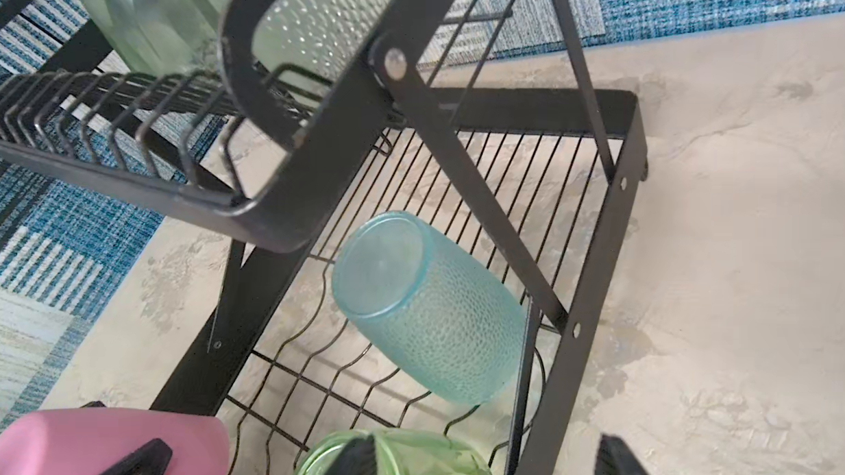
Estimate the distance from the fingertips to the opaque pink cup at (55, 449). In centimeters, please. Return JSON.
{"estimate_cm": 26.6}
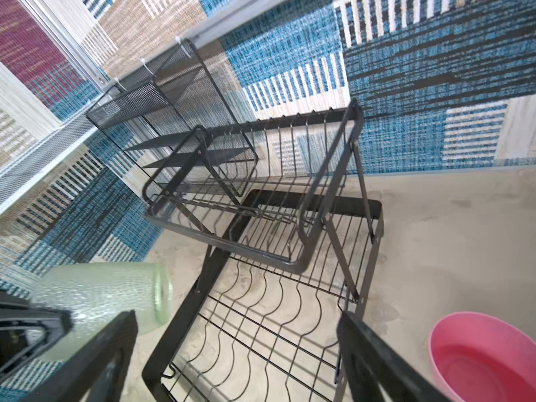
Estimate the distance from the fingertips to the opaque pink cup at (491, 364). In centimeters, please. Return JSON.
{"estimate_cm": 35.4}
